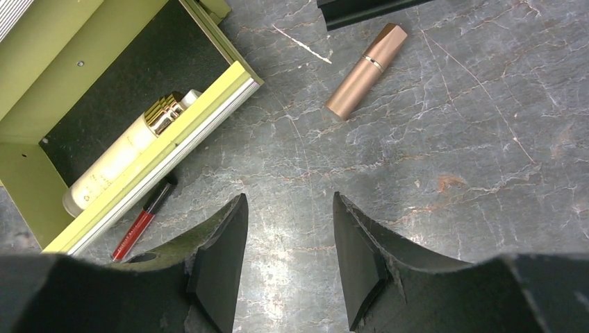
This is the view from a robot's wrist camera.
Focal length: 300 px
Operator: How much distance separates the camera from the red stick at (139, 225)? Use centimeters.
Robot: roughly 29.3 centimeters
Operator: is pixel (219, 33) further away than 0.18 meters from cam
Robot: yep
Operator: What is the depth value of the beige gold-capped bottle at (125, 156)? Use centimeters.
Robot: roughly 24.7 centimeters
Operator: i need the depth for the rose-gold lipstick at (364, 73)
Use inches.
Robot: roughly 9.0 inches
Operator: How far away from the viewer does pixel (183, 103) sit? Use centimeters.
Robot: roughly 24.8 centimeters
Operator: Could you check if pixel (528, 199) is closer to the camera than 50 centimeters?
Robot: yep
